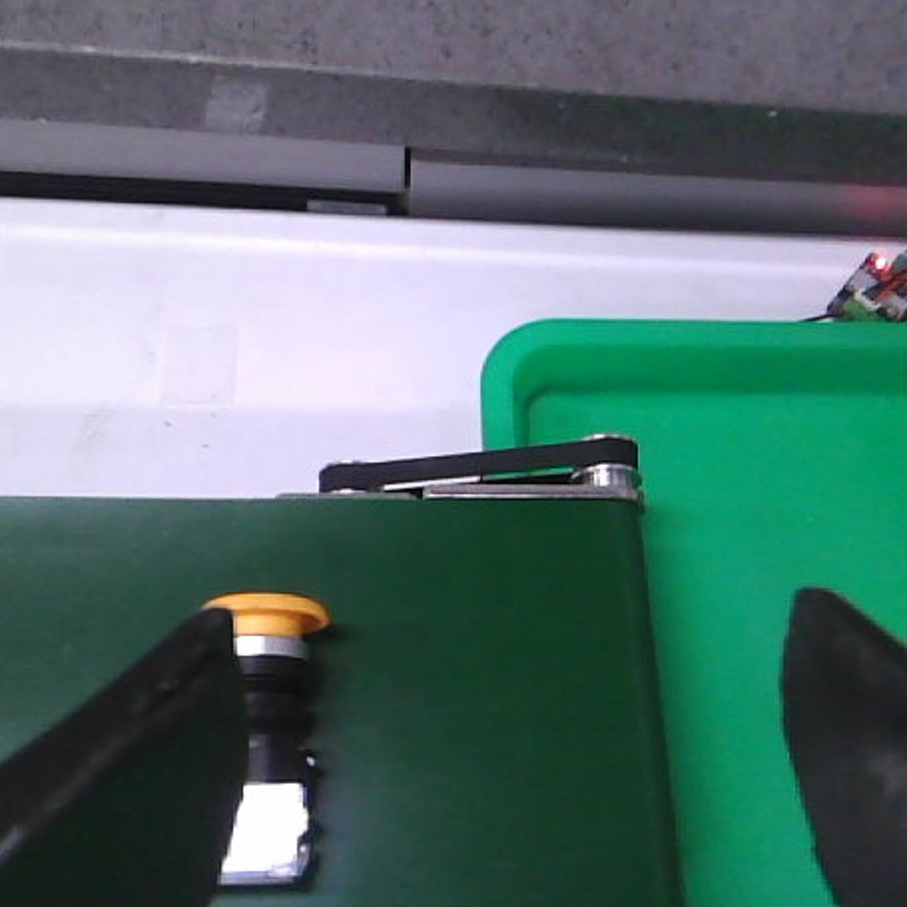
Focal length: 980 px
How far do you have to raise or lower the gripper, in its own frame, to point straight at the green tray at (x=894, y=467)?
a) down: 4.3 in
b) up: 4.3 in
a
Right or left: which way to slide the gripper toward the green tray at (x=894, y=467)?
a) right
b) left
a
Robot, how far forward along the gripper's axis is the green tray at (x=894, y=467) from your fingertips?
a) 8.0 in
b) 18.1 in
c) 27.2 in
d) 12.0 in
d
